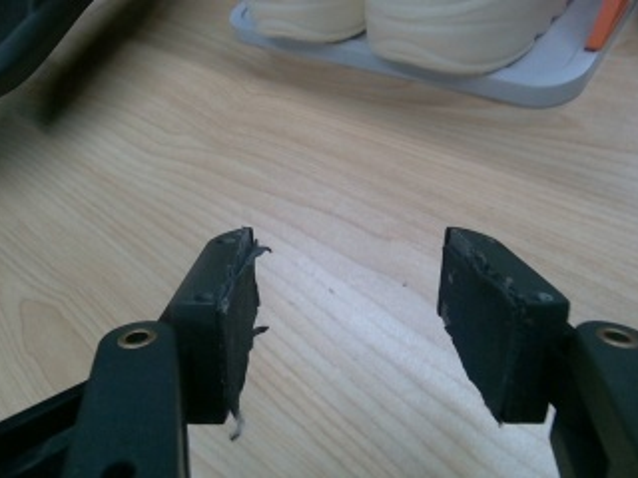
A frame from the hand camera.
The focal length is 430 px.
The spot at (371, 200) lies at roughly 8.1 inches from the camera.
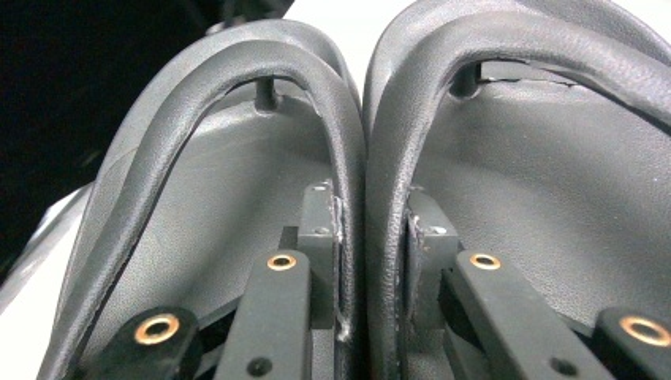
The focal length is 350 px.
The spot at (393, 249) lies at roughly 3.3 inches from the camera.
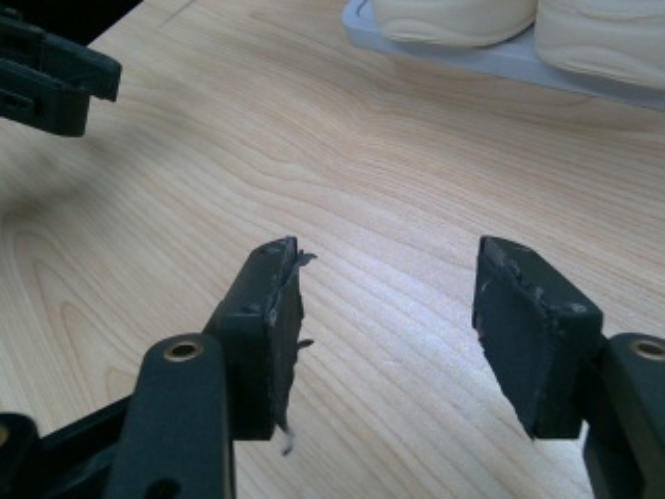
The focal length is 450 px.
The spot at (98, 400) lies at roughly 7.8 inches from the camera.
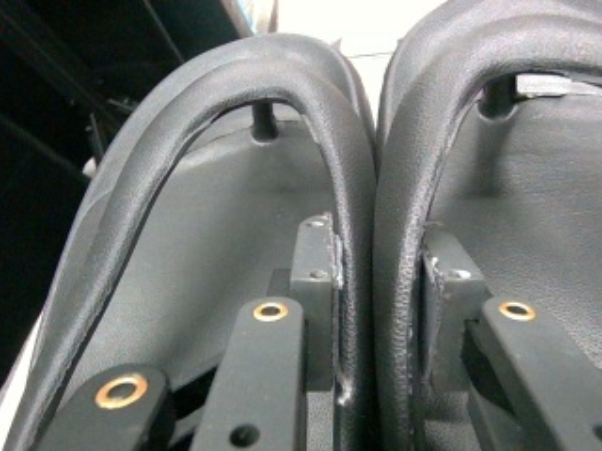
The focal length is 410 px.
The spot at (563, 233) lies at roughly 4.4 inches from the camera.
